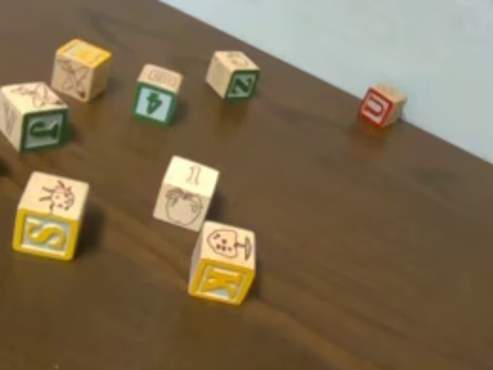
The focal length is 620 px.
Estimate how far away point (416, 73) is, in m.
0.59
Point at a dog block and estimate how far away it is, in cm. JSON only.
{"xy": [190, 181], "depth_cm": 36.5}
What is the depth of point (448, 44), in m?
0.57
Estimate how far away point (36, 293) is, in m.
0.30
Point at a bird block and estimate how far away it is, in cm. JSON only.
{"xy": [55, 196], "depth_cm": 31.2}
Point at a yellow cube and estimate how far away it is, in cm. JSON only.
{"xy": [222, 255], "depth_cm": 32.5}
